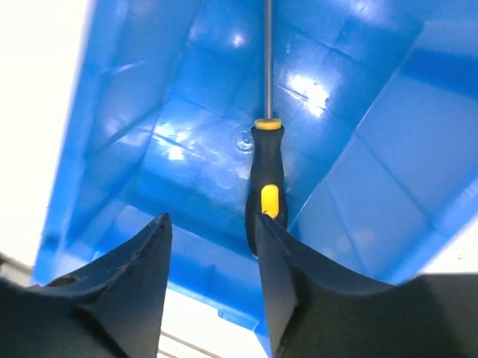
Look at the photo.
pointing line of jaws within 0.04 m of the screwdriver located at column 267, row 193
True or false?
False.

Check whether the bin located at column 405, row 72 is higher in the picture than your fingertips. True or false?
True.

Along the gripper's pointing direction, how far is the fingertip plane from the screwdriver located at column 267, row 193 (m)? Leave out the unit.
0.053

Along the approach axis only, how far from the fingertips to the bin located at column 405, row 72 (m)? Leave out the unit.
0.088

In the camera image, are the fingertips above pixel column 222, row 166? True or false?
False.

